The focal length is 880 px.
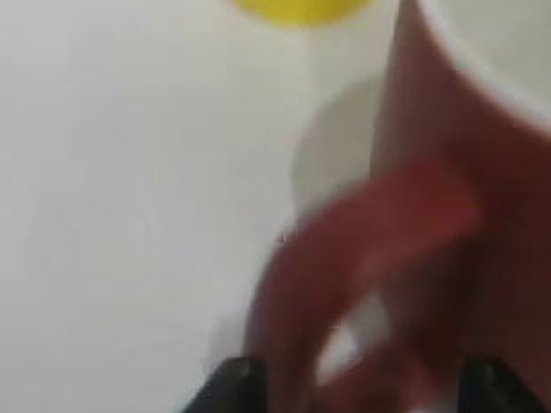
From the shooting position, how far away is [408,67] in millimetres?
139

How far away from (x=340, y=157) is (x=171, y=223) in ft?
0.146

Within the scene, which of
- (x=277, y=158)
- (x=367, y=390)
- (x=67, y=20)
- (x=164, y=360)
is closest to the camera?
(x=367, y=390)

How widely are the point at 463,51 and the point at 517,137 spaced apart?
1.7cm

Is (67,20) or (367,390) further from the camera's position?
(67,20)

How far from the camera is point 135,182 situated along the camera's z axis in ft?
0.722

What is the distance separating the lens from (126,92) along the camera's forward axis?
0.792ft

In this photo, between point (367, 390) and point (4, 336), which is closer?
point (367, 390)

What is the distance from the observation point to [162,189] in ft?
0.715

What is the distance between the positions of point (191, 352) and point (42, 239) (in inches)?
1.93

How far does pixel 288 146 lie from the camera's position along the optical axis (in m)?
0.223

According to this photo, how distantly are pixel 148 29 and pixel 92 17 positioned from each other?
0.060 ft

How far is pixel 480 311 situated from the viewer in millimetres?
142

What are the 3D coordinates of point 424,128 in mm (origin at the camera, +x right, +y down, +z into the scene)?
(23, -12, 136)

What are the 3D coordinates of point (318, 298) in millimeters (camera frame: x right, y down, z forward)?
(6, 13, 126)

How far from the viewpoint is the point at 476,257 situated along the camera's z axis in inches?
5.33

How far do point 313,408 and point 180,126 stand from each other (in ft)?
0.322

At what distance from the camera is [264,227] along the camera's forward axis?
0.207 m

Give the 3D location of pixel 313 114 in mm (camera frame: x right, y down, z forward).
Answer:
(10, -24, 229)

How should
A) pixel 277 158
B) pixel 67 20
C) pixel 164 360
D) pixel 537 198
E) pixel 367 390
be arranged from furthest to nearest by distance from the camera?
pixel 67 20 > pixel 277 158 > pixel 164 360 > pixel 367 390 > pixel 537 198

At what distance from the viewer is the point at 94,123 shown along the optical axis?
0.235 metres

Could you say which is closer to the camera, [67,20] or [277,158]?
[277,158]
